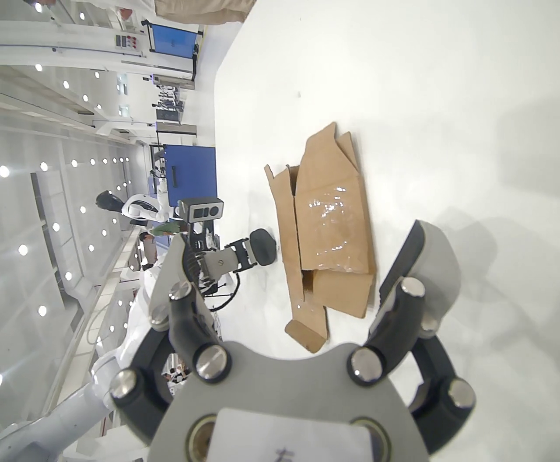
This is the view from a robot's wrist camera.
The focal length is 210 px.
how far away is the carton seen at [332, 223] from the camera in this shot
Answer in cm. 19.4
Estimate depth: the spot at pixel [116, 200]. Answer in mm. 2112
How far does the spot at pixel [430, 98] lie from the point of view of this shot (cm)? 12.6
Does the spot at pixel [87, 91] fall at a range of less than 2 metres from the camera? No.
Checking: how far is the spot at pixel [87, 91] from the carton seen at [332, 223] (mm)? 7117
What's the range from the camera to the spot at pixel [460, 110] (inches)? 4.4
